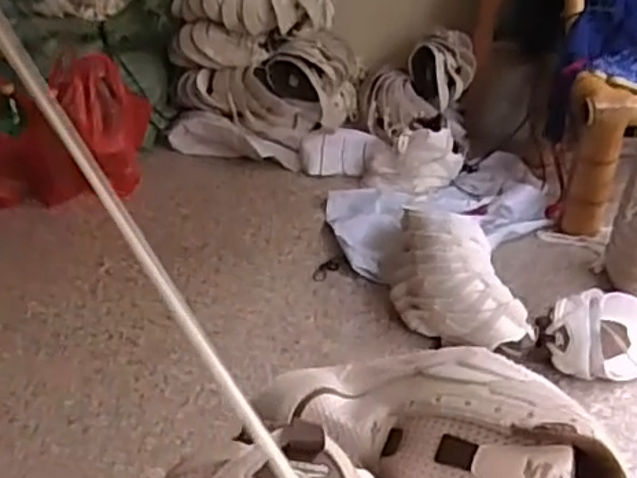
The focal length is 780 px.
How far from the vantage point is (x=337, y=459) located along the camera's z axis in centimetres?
36.2

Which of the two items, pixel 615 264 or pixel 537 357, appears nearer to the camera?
pixel 537 357

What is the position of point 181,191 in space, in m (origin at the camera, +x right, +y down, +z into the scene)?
(-0.315, -0.109, 1.814)

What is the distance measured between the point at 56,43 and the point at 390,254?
931mm

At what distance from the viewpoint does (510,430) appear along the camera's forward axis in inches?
14.92

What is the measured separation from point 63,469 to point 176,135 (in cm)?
107.6

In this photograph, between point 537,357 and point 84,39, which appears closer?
point 537,357

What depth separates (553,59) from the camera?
1.64 metres

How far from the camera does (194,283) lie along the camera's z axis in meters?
1.50

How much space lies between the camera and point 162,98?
2.07 m

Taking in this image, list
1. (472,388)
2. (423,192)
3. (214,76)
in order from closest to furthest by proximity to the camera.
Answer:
(472,388) < (423,192) < (214,76)

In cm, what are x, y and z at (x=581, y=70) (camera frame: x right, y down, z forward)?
(56.0, -35.8, 164.4)

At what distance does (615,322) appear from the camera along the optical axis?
1299 millimetres

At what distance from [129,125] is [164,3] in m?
0.39

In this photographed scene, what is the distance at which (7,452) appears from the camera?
1.10 metres

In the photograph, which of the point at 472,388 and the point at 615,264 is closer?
the point at 472,388

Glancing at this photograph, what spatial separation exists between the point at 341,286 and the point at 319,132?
58.0 cm

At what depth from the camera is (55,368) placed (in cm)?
125.6

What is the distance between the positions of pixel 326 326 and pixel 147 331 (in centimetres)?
31.0

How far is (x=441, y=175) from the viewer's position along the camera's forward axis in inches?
70.10

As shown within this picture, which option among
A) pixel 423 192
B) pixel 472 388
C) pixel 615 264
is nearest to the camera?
pixel 472 388

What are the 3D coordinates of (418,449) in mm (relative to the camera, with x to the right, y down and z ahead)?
(51, 108, 397)

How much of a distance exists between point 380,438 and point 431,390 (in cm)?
3.8
